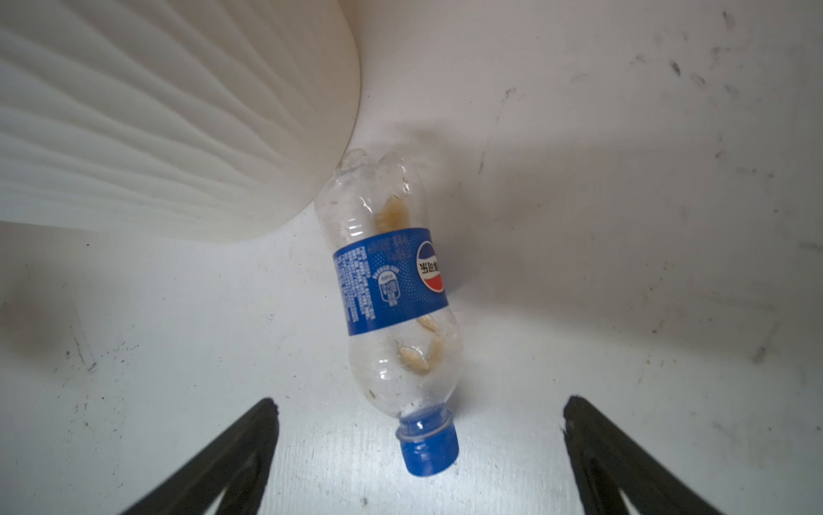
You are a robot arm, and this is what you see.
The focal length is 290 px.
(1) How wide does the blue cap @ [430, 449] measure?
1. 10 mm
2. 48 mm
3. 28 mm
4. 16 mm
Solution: 3
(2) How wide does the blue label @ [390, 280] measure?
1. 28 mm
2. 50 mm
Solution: 2
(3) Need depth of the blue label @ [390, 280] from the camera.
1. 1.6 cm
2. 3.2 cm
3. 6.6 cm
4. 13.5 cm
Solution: 4
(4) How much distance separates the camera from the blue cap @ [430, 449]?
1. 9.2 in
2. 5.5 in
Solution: 2
